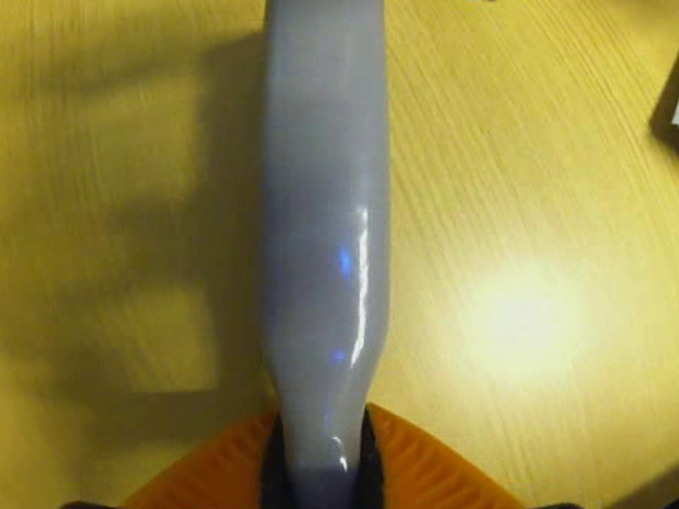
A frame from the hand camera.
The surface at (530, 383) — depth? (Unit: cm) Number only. 16
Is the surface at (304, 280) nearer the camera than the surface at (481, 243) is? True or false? true
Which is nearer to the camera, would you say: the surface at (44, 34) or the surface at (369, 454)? surface at (369, 454)
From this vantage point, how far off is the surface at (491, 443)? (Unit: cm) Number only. 16
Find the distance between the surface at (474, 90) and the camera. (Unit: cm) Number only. 17
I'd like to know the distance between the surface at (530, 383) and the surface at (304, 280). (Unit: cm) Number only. 11
